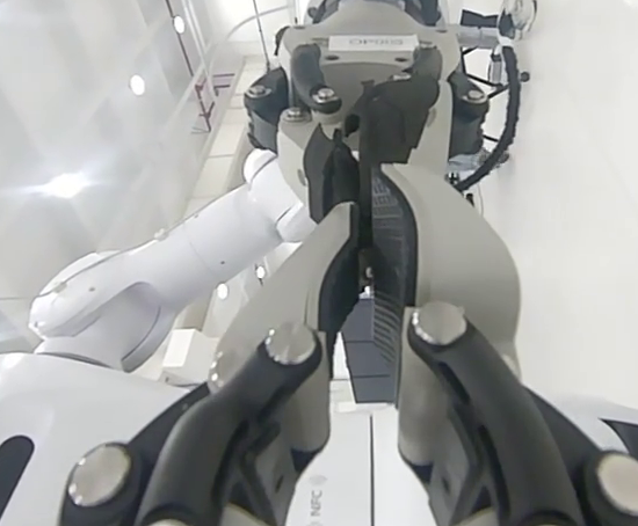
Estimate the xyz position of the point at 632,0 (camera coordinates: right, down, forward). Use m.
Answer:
(0.234, -0.196, 0.342)

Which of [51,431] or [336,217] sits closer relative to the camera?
[336,217]

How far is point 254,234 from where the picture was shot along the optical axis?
0.60m

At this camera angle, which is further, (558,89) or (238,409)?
(558,89)

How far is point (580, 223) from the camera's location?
229.3 centimetres

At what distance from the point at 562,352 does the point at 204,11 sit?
23.315 feet

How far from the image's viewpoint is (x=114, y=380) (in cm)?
48.7

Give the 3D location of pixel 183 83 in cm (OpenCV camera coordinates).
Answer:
(-198.0, -272.6, 762.0)

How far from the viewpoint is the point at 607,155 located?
1.93 m

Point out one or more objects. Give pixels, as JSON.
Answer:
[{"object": "ribbed black band", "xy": [391, 245]}]

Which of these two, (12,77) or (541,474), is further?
(12,77)

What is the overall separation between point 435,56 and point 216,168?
7.39 m

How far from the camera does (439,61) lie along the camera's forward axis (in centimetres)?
17.6

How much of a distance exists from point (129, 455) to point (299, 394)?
0.081 ft

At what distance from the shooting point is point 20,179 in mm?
5332

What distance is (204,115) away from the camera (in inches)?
305.16

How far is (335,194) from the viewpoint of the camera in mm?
146
